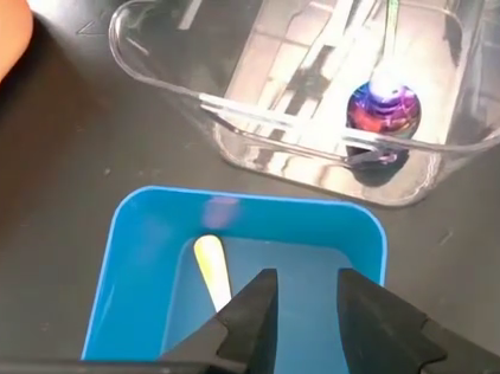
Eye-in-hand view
Are the gripper fingertips closer than 2 in to the small bright-blue bin at (244, 253)? Write 1 for yes and 0 for no.
Answer: 0
